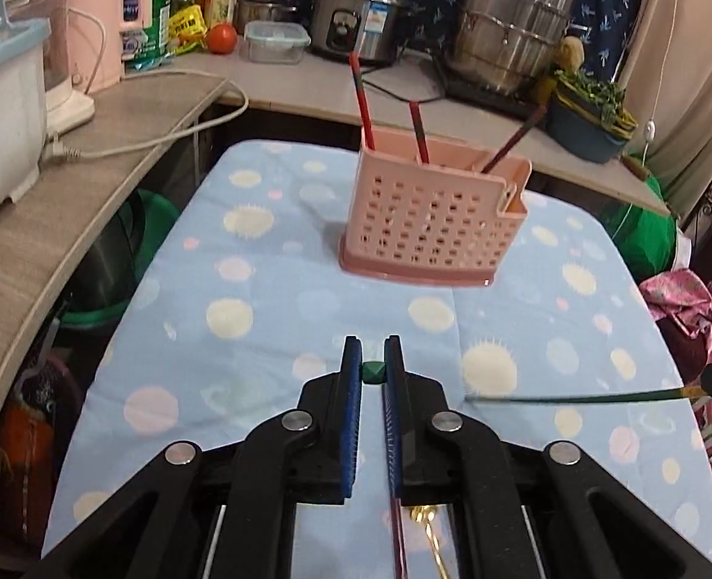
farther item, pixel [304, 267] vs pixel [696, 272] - Pixel [696, 272].
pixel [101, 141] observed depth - 15.0 inches.
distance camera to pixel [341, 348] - 13.8 inches.
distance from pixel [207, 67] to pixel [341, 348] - 26.6 inches.
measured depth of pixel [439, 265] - 16.0 inches.
